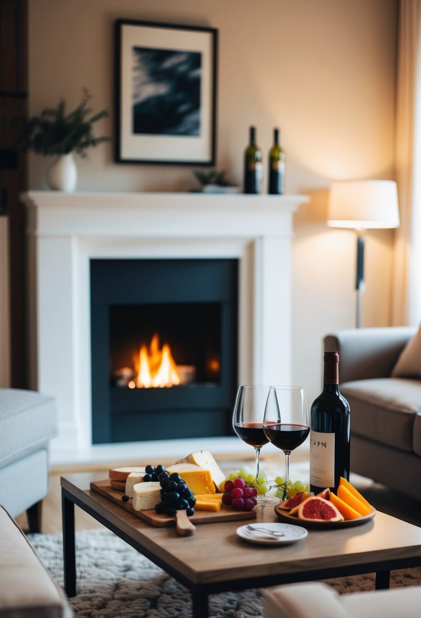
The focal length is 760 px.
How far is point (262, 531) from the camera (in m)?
1.575
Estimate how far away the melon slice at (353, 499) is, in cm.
172.7
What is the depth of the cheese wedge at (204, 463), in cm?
195.4
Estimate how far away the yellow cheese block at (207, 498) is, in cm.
179.3
